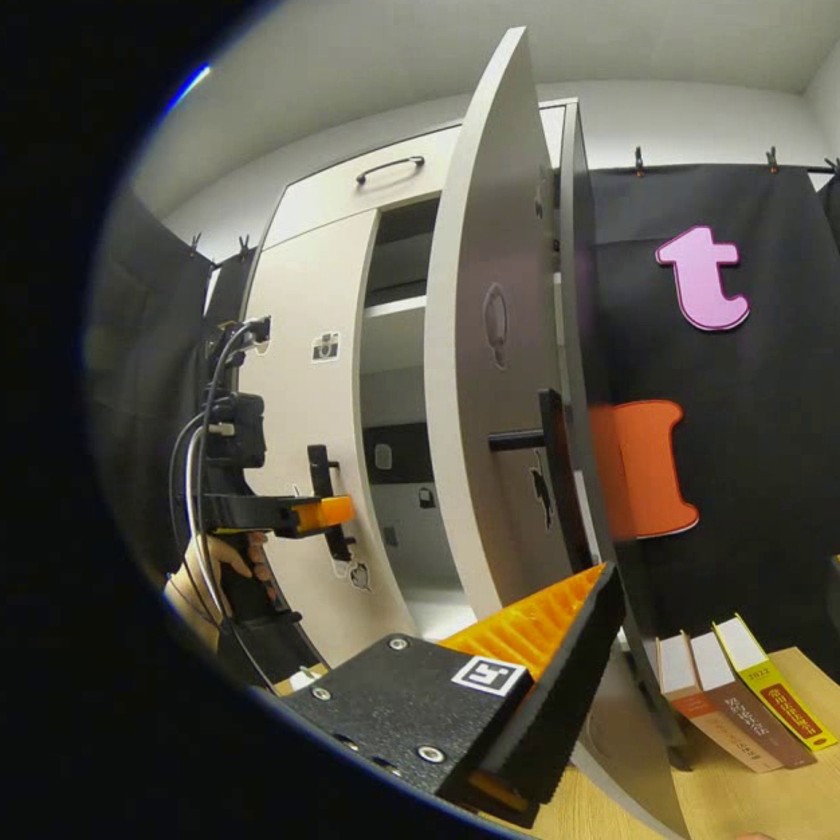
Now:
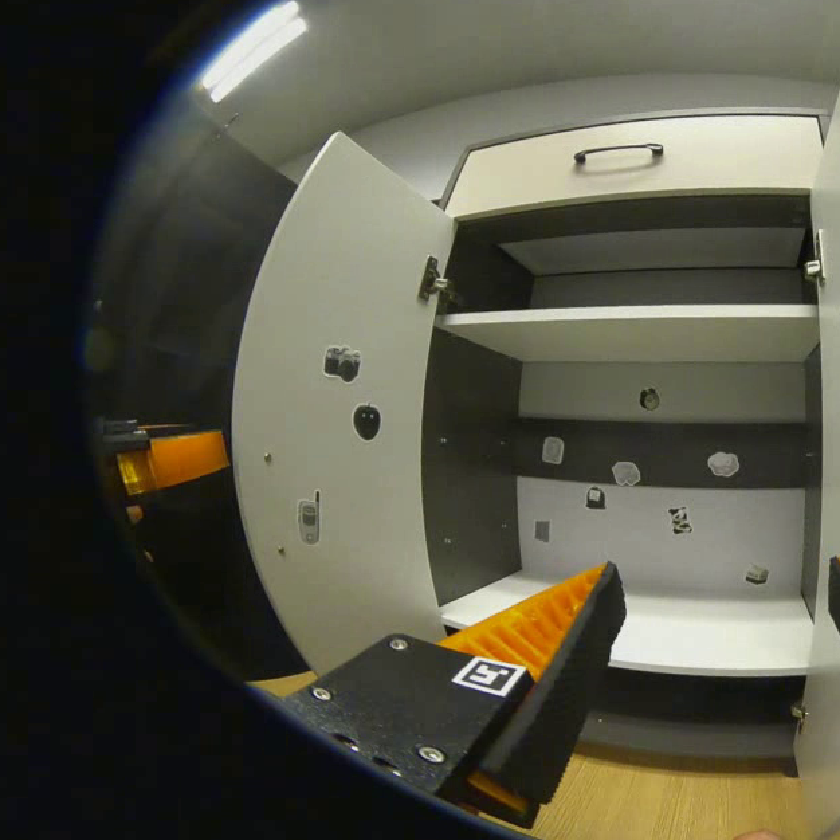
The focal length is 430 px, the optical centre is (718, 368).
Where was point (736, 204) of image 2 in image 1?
hidden
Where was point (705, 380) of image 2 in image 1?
hidden
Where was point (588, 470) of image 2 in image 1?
[414, 471]
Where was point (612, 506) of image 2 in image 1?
[441, 506]
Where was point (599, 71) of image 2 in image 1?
[443, 90]
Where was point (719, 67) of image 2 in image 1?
[556, 75]
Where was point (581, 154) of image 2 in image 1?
[362, 175]
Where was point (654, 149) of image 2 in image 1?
[416, 161]
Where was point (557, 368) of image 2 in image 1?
[378, 379]
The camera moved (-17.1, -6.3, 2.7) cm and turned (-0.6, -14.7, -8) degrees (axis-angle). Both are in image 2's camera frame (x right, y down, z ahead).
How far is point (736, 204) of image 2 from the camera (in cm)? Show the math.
In image 1: hidden, so can't triangulate
Depth ≈ 49.2 cm
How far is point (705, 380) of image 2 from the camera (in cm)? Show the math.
In image 1: hidden, so can't triangulate
Depth ≈ 75.2 cm
